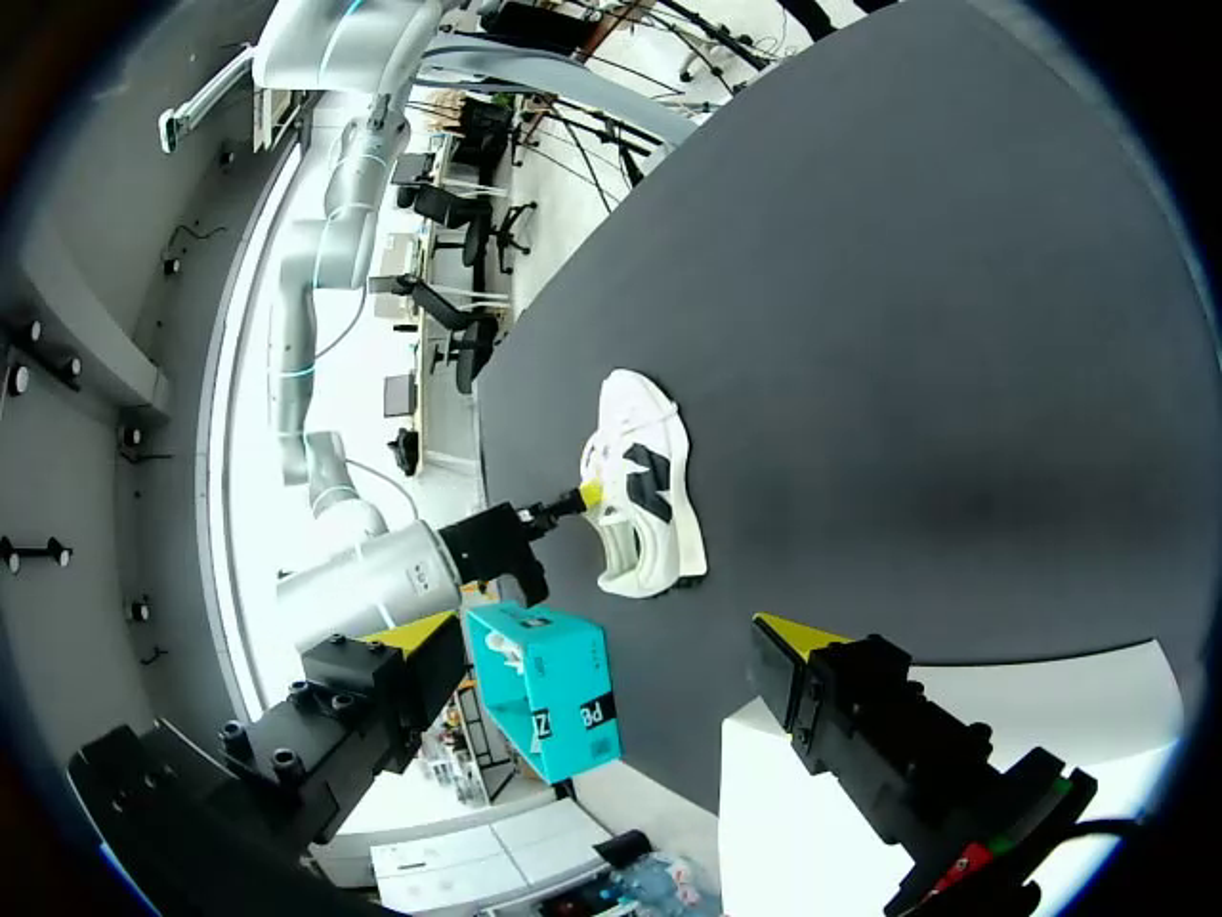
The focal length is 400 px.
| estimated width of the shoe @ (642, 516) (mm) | 105 |
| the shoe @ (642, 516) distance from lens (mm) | 438 |
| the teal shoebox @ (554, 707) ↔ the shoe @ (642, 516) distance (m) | 0.399 |
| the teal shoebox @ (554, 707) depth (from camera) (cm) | 58.7 |
